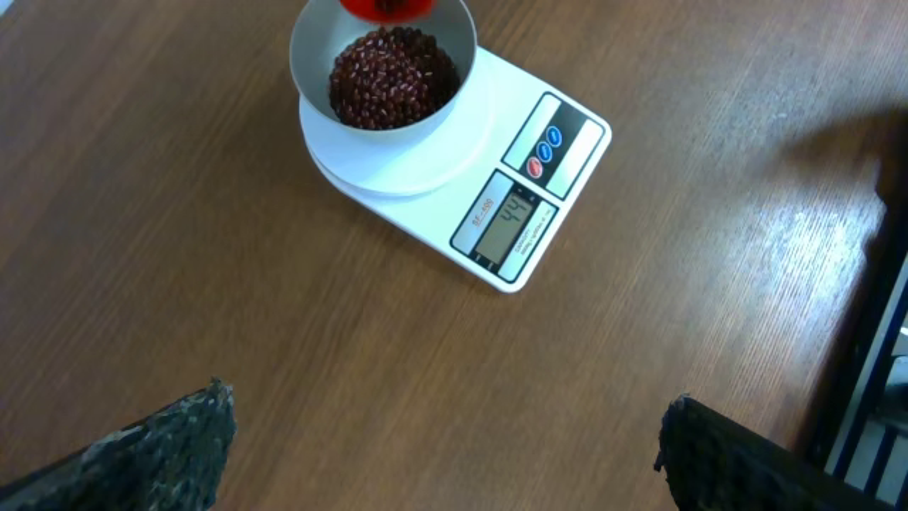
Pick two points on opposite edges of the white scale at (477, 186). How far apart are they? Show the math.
Real span ≈ 15.2 cm
Edge pixels: (393, 224), (496, 57)
Apparent span = √((496 − 393)² + (224 − 57)²) = 196 px
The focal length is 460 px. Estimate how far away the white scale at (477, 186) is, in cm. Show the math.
Distance = focal length × real span ÷ apparent span = 460 × 15.2 ÷ 196 = 35.7 cm
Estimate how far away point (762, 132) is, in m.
0.363
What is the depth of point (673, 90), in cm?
37.2
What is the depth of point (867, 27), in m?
0.378
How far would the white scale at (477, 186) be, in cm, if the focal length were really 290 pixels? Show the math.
Distance = focal length × real span ÷ apparent span = 290 × 15.2 ÷ 196 = 22.5 cm
